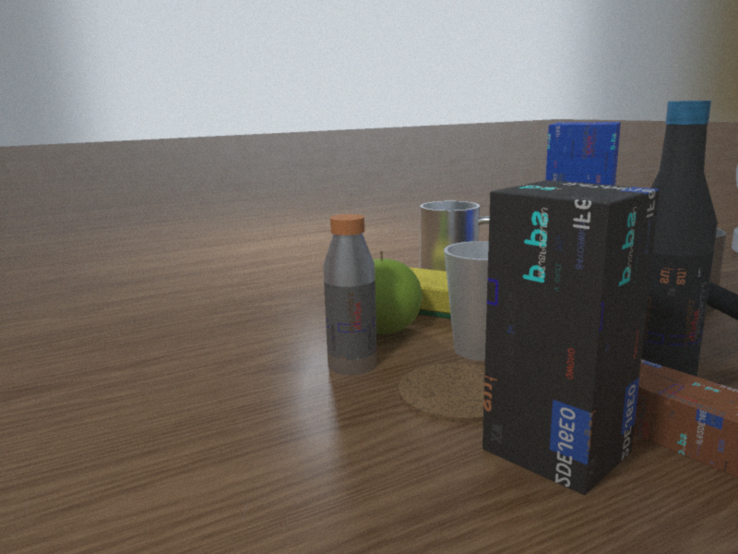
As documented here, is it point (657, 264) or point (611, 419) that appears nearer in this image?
point (611, 419)

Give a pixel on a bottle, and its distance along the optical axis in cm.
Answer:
[350, 298], 53.3 cm

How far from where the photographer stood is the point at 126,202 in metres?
1.58

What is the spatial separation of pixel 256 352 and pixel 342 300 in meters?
0.13

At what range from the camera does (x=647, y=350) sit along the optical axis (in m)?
0.51

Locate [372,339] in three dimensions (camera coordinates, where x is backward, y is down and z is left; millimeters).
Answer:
(-554, 56, -3)

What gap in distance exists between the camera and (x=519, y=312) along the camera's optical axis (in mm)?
383

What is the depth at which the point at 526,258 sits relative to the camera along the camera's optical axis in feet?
1.22

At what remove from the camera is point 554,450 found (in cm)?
38.6

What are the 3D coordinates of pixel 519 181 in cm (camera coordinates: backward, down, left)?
(-178.8, -27.8, -44.0)

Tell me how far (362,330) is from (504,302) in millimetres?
181

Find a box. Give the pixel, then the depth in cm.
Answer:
(565, 326), 36.2 cm

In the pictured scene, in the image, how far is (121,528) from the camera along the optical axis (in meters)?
0.36

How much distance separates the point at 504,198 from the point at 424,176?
160.2cm

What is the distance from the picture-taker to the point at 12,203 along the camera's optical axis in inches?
63.52

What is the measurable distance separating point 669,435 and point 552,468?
0.10 metres

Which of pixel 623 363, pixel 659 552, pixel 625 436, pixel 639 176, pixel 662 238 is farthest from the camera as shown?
pixel 639 176

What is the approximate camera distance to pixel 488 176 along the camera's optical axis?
191.0cm
